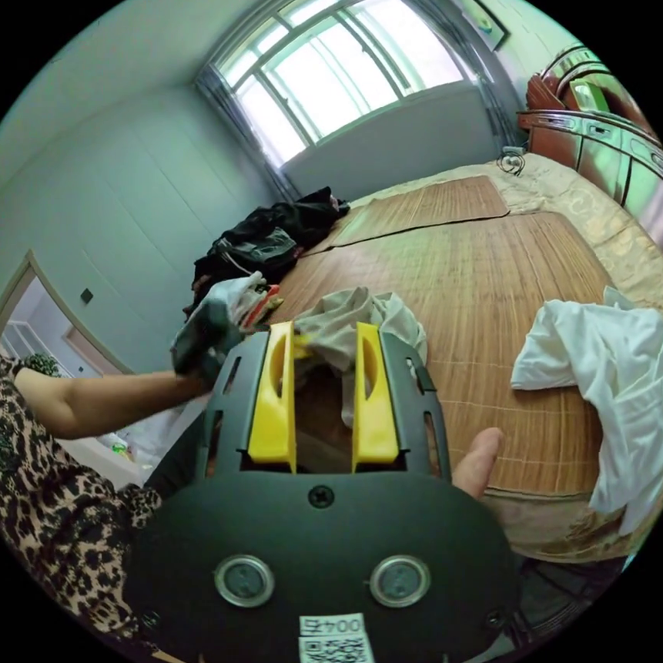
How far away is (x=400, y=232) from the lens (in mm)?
725

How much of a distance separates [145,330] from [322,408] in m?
1.983

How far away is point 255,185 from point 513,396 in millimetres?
3000

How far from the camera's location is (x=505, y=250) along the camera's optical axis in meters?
0.406

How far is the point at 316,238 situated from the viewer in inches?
43.75

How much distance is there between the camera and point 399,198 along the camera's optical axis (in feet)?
3.506

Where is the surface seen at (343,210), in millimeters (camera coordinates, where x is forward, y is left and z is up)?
(1309, -80, 805)

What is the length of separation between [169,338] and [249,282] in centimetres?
154.8

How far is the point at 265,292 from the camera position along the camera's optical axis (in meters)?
0.753

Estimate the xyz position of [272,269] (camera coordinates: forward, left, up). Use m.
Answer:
(0.964, 0.274, 0.289)

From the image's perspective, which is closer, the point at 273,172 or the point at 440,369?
the point at 440,369

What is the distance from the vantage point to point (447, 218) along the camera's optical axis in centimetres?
63.8

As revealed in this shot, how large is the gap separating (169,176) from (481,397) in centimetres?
277.7

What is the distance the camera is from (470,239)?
0.500 m

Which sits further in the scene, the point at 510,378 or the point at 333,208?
the point at 333,208

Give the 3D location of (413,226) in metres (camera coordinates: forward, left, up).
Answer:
(0.708, -0.301, 0.384)

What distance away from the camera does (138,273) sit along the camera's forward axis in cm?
139.7

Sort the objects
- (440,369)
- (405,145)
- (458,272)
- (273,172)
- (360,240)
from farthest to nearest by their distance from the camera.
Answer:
(273,172) > (405,145) > (360,240) > (458,272) > (440,369)

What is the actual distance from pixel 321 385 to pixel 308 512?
37.2 cm

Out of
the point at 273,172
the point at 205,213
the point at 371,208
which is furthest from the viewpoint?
the point at 273,172

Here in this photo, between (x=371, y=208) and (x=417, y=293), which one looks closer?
(x=417, y=293)

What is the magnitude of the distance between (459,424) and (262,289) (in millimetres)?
726

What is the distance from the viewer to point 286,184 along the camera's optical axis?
2.244 metres
